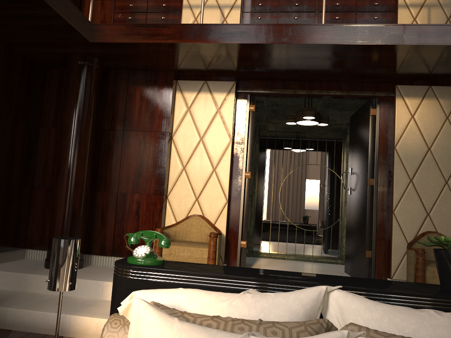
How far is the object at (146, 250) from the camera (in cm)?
162.7
